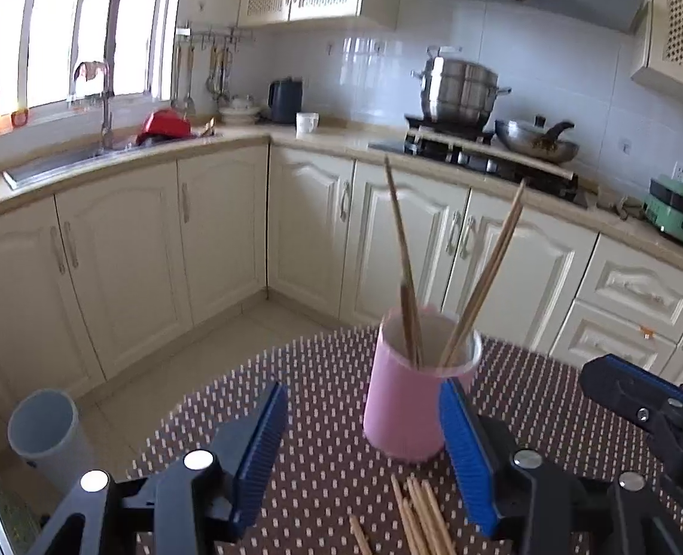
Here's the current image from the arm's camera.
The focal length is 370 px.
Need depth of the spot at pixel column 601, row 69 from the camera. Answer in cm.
105.8

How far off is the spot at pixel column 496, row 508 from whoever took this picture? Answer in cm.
6.0

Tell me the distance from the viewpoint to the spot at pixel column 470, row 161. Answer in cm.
112.8

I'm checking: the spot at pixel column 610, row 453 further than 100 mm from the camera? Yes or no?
yes

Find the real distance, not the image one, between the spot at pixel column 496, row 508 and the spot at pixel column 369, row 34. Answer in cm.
209.9

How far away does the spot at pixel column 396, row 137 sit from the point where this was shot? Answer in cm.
158.0

